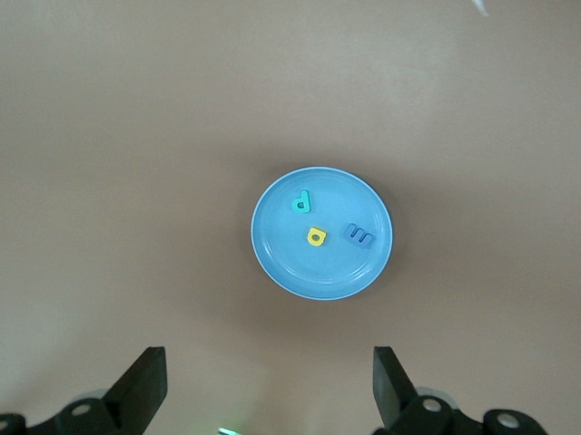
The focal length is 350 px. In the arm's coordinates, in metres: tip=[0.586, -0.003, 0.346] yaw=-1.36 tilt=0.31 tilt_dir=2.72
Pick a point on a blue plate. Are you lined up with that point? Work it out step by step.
Blue plate: at (321, 224)
Where the gripper would land: (331, 183)
Gap right in the image ≈ -0.013 m
Gap up in the image ≈ -0.059 m
Image right, in the arm's axes = (cos(yaw), sin(yaw)) = (cos(-1.36), sin(-1.36)) = (0.209, -0.978)
Image up, in the arm's axes = (-sin(yaw), cos(yaw)) = (0.978, 0.209)
Move = gap right × image right + gap up × image up = -0.013 × (0.209, -0.978) + (-0.059) × (0.978, 0.209) = (-0.060, 0.000) m
New position = tip + move = (0.586, -0.003) + (-0.060, 0.000) = (0.526, -0.003) m
Length of the move = √((-0.060)² + 0.000²) = 0.060 m
Lined up (within 0.02 m)? 0.060 ≥ 0.02, so no
